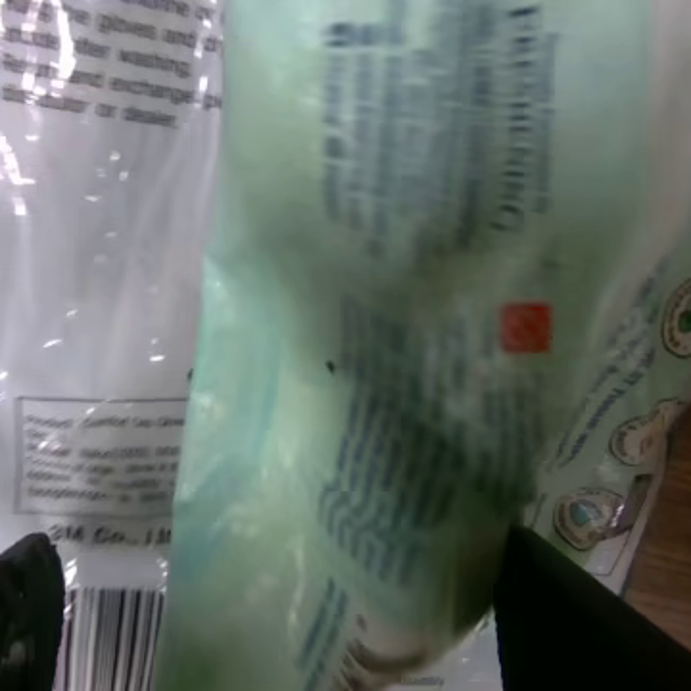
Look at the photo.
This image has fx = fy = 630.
Measured left/right from the fingertips, the barcode at [106, 663] sits 1.3 inches to the left.
Looking down the gripper's axis, the fingertips are behind the barcode at [106, 663] by 0.5 inches.
To line up on the barcode at [106, 663], the camera view shows the gripper should go down.
